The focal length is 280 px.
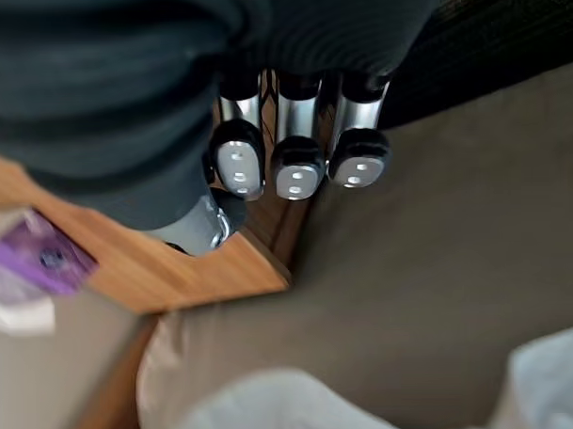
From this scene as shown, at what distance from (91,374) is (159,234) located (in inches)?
30.88

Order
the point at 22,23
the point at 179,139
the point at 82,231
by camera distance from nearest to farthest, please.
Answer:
the point at 22,23, the point at 179,139, the point at 82,231

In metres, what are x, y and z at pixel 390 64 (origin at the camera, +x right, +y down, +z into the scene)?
(0.027, -0.039, 0.077)

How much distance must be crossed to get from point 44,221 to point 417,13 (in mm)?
552

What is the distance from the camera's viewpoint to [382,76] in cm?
8.4

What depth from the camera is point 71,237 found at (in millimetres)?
468

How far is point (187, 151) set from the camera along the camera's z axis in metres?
0.06

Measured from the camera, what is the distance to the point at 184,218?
3.20 inches

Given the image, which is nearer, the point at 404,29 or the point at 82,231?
the point at 404,29

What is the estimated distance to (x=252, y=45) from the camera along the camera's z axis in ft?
0.20

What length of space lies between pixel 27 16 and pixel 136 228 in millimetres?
51

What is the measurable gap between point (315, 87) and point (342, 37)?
0.03m

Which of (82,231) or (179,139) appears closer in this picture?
(179,139)

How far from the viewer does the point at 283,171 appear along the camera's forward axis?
102 mm

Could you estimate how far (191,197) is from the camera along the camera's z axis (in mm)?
77

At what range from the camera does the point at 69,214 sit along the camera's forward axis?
42.2 cm

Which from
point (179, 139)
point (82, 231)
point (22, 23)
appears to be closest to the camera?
point (22, 23)

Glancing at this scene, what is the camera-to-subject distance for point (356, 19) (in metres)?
0.06

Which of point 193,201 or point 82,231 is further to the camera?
point 82,231

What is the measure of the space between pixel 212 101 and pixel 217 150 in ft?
0.10

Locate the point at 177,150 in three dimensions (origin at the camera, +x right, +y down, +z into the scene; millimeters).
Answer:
(-23, -14, 61)

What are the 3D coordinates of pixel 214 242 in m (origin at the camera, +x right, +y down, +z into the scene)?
(-0.026, 0.010, 0.103)
